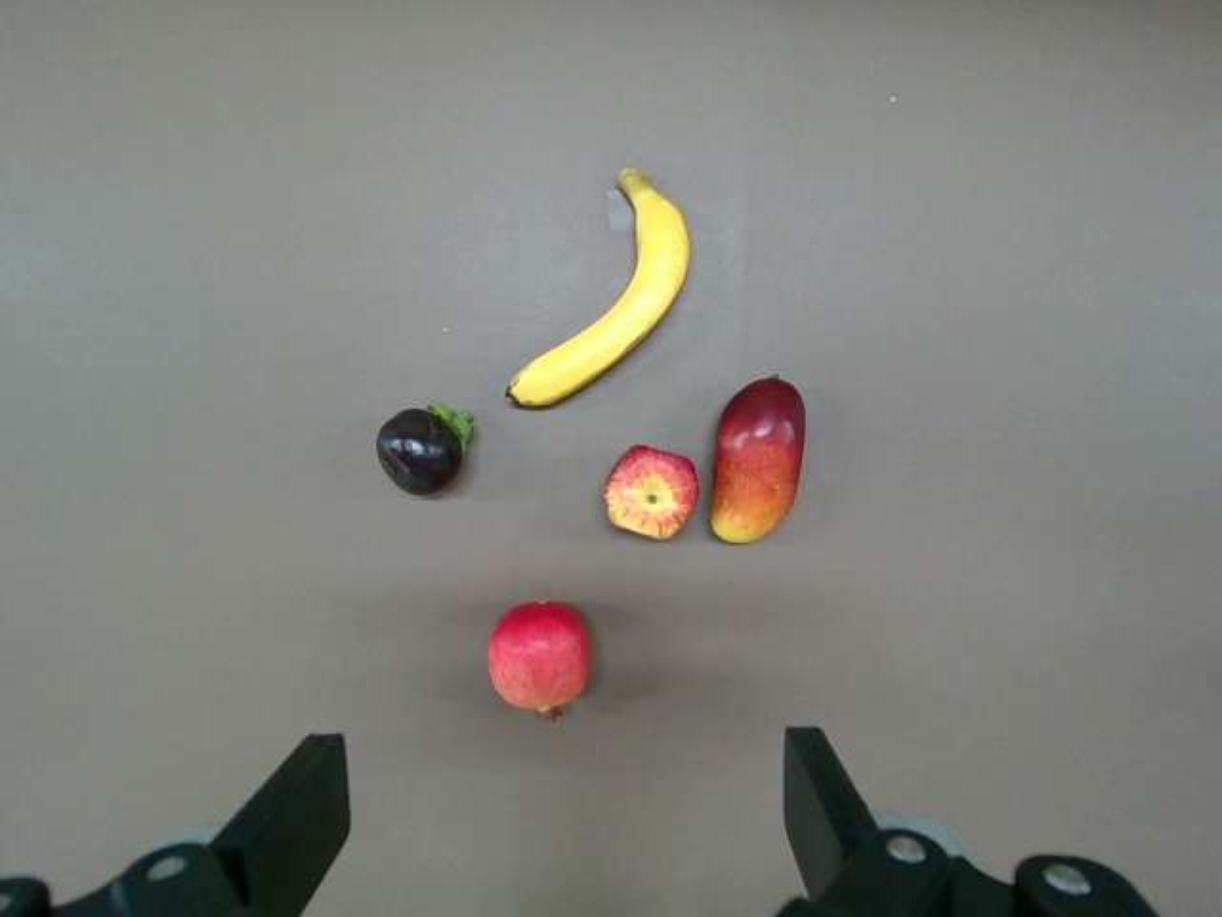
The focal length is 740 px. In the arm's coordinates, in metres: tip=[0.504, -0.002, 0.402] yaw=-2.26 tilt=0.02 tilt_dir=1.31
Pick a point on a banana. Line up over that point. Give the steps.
Banana: pixel (562, 371)
Spot straight below the gripper: (610, 508)
Error right in the picture ≈ -0.033 m
Error up in the picture ≈ 0.096 m
Picture right, in the arm's axes = (cos(yaw), sin(yaw)) = (cos(-2.26), sin(-2.26)) = (-0.636, -0.772)
Picture up, in the arm's axes = (-sin(yaw), cos(yaw)) = (0.772, -0.636)
Move = error right × picture right + error up × picture up = -0.033 × (-0.636, -0.772) + 0.096 × (0.772, -0.636) = (0.095, -0.036) m
Target = tip + move = (0.504, -0.002) + (0.095, -0.036) = (0.599, -0.038) m
Distance to move = √(0.095² + (-0.036)²) = 0.102 m
Lined up before moving (within 0.02 m)? 0.102 ≥ 0.02, so no
